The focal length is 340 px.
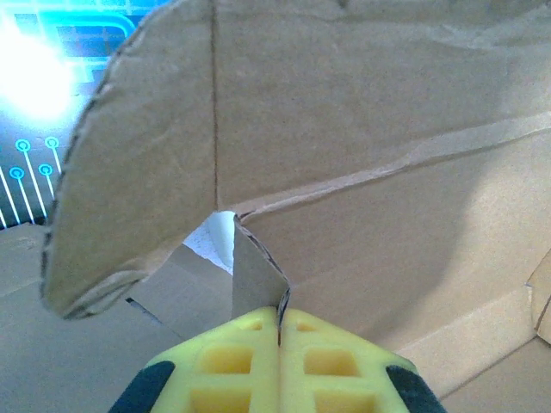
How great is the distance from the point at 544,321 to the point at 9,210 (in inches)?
26.22

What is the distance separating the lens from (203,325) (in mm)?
300

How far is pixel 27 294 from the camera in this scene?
1.105 ft

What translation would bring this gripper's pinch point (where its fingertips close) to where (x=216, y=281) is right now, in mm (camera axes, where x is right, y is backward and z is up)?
(-64, -265, -47)

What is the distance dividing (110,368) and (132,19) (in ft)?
1.483

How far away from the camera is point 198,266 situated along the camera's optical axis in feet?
1.277

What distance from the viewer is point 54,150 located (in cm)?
49.4

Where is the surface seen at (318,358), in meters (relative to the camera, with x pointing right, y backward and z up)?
(0.009, -0.071, -0.032)

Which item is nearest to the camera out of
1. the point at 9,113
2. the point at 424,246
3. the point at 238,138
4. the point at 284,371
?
the point at 284,371

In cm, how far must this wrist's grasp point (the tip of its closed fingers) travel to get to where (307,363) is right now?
2.5

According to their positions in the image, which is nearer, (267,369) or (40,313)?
(267,369)

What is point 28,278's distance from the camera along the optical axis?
0.362 metres

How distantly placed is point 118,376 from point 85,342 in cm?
5.2

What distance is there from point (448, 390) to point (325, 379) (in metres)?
0.236

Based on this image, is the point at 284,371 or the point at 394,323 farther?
the point at 394,323

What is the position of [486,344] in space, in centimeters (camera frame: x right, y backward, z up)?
(16.2, -25.5, -10.6)

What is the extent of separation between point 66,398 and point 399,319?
24.1cm

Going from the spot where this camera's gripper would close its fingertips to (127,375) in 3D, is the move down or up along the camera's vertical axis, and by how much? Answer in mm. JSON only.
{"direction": "down", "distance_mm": 98}

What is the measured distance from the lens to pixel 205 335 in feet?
0.243

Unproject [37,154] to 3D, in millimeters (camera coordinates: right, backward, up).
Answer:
(-350, -488, 76)

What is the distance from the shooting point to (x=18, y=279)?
36.0 cm

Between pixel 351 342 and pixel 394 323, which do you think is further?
pixel 394 323

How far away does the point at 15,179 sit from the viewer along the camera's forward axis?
0.488 metres

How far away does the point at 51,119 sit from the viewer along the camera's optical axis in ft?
1.571

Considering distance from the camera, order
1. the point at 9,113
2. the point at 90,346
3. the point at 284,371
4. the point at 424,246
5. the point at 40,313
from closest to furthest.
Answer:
the point at 284,371, the point at 424,246, the point at 90,346, the point at 40,313, the point at 9,113

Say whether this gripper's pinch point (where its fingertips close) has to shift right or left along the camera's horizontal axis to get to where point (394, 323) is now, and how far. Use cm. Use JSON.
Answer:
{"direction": "right", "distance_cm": 6.4}

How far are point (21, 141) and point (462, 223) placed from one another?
1.842 feet
